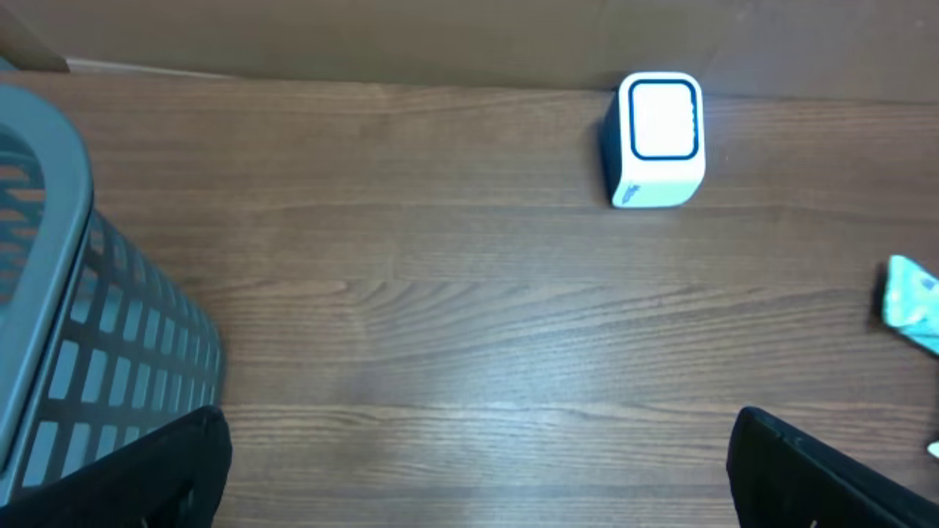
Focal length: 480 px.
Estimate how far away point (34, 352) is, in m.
0.181
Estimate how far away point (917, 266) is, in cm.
51.7
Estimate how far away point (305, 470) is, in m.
0.424
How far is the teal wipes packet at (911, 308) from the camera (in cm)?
52.9
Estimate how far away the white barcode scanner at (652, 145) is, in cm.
50.1
